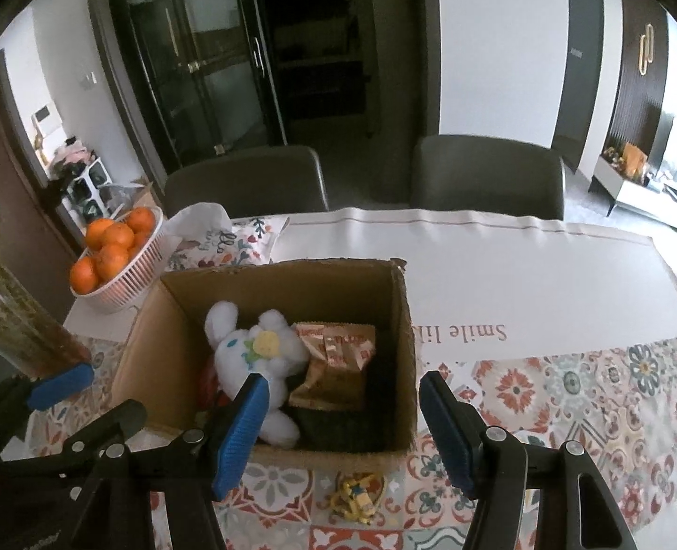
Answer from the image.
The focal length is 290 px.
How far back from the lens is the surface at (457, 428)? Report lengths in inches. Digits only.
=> 3
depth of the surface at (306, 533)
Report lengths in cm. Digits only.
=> 20
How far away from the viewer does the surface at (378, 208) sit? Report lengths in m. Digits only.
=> 1.63
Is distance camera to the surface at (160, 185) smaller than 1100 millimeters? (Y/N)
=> N
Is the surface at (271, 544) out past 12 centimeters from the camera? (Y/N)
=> Y
